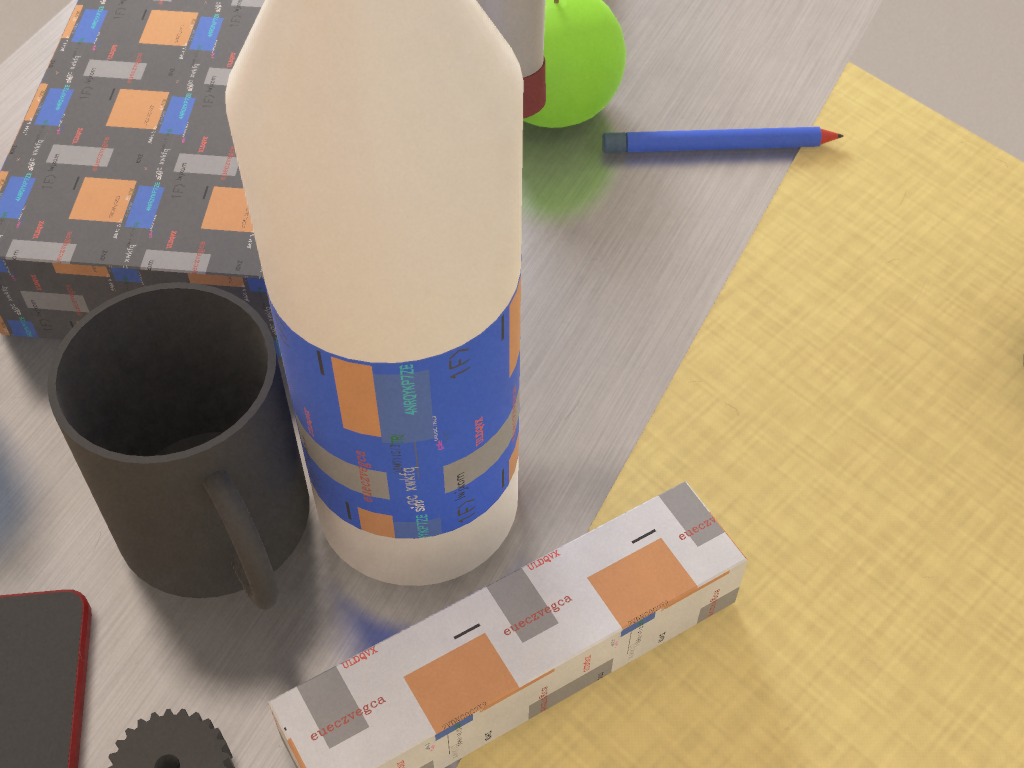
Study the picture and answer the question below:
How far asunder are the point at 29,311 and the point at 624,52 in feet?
1.062

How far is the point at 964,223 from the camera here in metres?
0.676

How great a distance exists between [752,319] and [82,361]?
1.019 feet

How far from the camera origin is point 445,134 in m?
0.364

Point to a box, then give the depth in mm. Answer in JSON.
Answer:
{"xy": [517, 643], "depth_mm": 497}

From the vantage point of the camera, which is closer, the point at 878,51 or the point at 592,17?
the point at 592,17

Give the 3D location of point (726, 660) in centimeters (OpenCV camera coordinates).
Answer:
(8.7, 11.2, 53.4)

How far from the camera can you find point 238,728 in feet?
1.694

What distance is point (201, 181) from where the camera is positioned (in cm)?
61.1

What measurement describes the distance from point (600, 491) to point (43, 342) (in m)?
0.274

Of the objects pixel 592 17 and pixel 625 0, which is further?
pixel 625 0

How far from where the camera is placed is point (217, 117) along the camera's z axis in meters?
0.636

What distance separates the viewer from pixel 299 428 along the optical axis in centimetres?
50.4

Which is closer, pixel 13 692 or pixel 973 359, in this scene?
pixel 13 692

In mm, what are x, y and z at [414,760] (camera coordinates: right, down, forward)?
(-36, 138, 484)

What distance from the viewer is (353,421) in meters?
0.459

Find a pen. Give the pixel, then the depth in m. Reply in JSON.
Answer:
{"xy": [716, 139], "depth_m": 0.698}

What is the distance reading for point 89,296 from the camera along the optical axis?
0.599m

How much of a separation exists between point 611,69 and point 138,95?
236 millimetres
